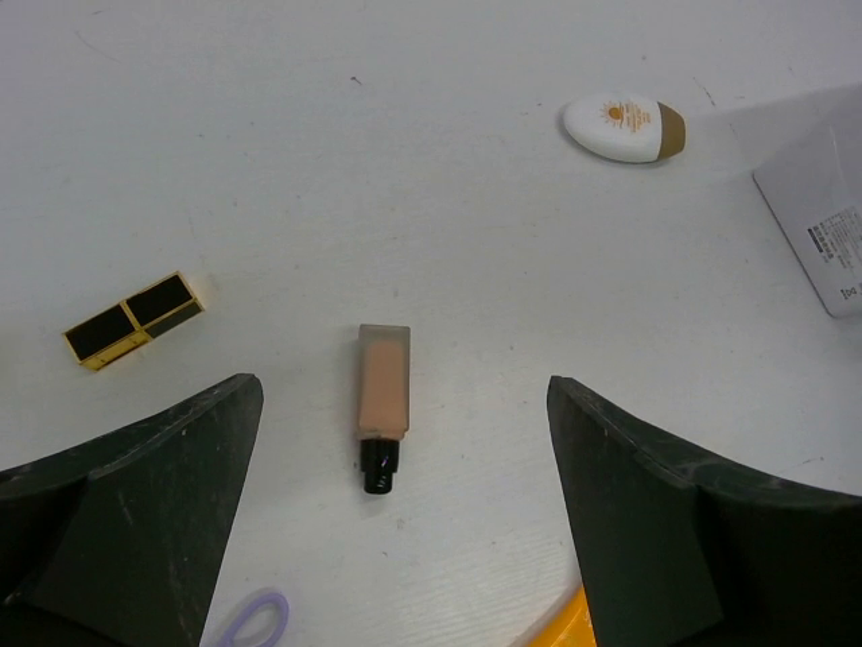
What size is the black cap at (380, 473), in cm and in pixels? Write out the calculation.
Physical span ~ 3.1 cm
Edges: (380, 440), (380, 494)
Span in pixels = 494 - 440 = 54 px
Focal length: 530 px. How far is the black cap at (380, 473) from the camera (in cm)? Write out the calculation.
Depth = focal length * physical span / span in pixels = 530 * 3.1 / 54 = 30.4 cm
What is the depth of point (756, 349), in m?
0.403
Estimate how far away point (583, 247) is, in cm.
40.4
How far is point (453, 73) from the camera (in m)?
0.433
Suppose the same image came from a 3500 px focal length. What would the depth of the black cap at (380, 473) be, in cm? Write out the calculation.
Depth = focal length * physical span / span in pixels = 3500 * 3.1 / 54 = 200.9 cm
